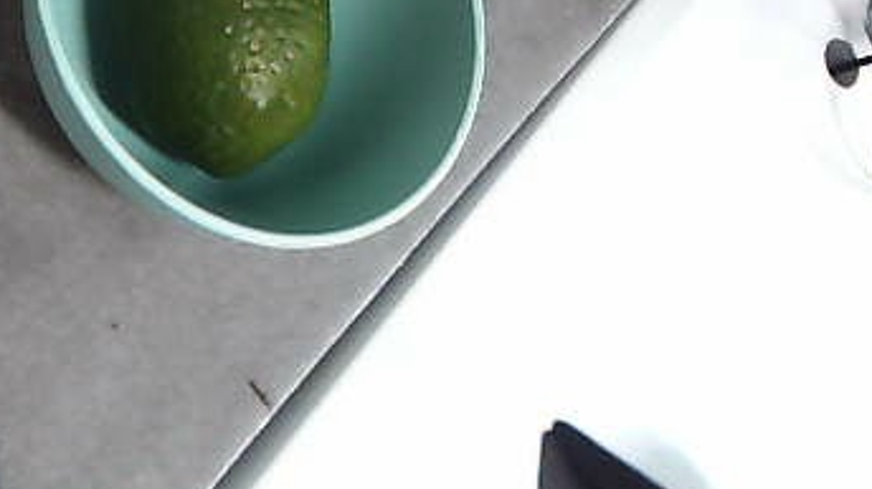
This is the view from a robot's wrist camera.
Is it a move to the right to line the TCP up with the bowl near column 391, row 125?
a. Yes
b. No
a. Yes
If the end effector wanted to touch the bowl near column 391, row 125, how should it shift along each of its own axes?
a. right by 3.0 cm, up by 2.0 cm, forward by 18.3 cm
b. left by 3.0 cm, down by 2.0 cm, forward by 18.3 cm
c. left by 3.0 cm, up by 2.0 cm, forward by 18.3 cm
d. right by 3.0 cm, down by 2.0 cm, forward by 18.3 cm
d. right by 3.0 cm, down by 2.0 cm, forward by 18.3 cm
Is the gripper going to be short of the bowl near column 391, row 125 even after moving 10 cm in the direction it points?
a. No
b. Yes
b. Yes
